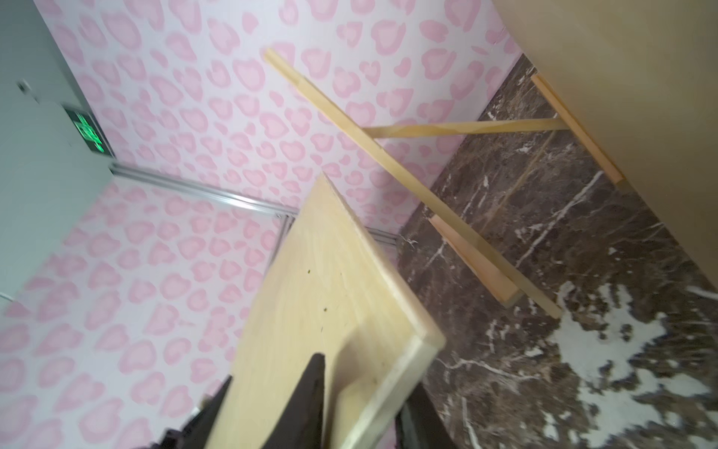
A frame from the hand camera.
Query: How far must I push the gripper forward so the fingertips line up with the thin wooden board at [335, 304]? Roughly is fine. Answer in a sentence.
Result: Ignoring sideways offset, the thin wooden board at [335, 304] is ahead of the fingertips along the approach axis by 2 cm.
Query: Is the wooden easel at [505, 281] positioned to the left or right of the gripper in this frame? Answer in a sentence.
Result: Compared with the jaws, the wooden easel at [505, 281] is off to the right.
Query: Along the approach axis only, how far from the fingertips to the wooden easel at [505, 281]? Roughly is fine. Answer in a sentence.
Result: Only counting the approach direction, the wooden easel at [505, 281] is forward of the fingertip plane by 15 cm.
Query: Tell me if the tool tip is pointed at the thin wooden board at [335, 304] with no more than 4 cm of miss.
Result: yes
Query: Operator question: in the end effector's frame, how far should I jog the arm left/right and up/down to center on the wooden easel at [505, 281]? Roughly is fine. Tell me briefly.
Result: You'd move 15 cm right and 8 cm down.
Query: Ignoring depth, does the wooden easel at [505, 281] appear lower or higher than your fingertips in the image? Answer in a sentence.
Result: The wooden easel at [505, 281] is higher in the image.
